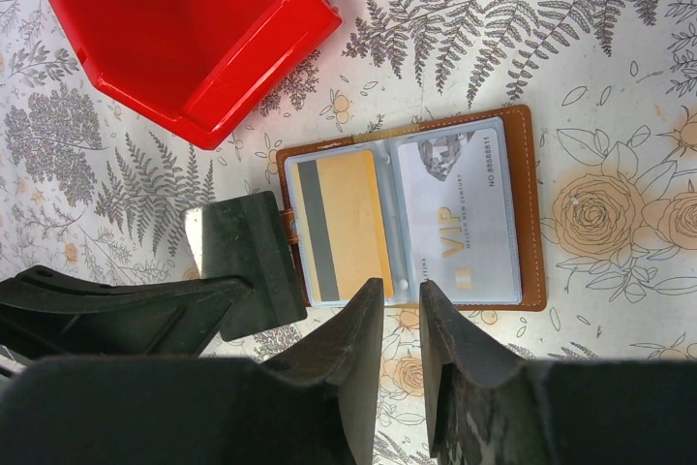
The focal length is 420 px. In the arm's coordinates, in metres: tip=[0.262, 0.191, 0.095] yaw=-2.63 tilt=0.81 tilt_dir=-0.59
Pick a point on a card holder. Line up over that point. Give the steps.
Card holder: at (351, 176)
Going straight down, the gripper lands at: (466, 249)
Offset right in the image ≈ -0.067 m
Offset up in the image ≈ 0.036 m
Image right, in the arm's axes = (cos(yaw), sin(yaw)) = (cos(-2.63), sin(-2.63)) = (-0.872, -0.490)
Image up, in the arm's axes = (-sin(yaw), cos(yaw)) = (0.490, -0.872)
Move = offset right × image right + offset up × image up = -0.067 × (-0.872, -0.490) + 0.036 × (0.490, -0.872) = (0.076, 0.001) m
Target = tip + move = (0.262, 0.191) + (0.076, 0.001) = (0.338, 0.192) m
Length of the move = √(0.076² + 0.001²) = 0.076 m
Lined up before moving (within 0.02 m)? 0.076 ≥ 0.02, so no
